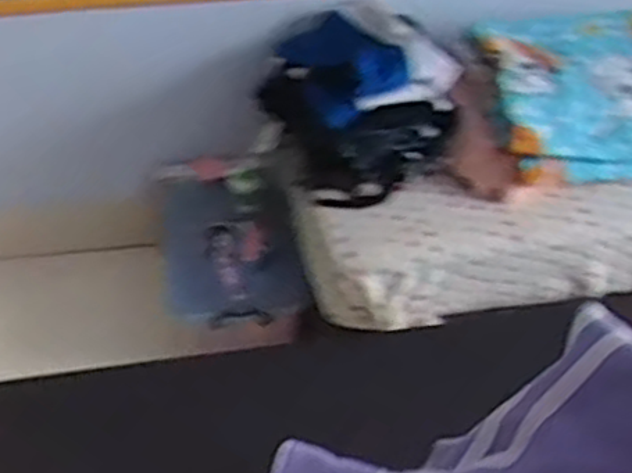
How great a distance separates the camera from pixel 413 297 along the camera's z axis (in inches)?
64.11

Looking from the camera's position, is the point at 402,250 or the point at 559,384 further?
the point at 402,250

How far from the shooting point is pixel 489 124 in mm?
1656

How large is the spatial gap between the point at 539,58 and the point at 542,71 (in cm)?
3.3

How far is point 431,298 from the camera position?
164.8 centimetres

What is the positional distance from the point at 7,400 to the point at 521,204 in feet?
3.27

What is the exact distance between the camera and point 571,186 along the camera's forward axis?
1667 millimetres

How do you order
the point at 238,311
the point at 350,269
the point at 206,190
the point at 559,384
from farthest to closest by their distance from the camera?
the point at 206,190, the point at 238,311, the point at 350,269, the point at 559,384

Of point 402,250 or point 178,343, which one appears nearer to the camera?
point 402,250

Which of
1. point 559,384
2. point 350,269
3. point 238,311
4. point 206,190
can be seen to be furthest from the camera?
point 206,190

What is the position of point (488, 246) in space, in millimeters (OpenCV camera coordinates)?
(301, 17, 1617)

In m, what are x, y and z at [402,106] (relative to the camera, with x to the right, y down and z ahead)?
(0.148, -0.224, 1.590)

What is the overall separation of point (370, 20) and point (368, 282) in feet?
1.79

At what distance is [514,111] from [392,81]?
0.836 ft

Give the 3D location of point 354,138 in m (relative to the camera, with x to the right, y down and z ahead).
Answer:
(0.067, -0.169, 1.583)

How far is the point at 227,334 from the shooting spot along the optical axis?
1.72 meters

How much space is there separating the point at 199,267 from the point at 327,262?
0.29 meters

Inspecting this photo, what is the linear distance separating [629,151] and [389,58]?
48.8 centimetres

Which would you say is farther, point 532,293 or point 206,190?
point 206,190

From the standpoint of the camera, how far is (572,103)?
5.444 feet

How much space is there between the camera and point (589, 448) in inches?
17.66

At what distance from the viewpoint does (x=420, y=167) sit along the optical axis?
167.1 centimetres

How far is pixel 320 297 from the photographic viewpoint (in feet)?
5.39
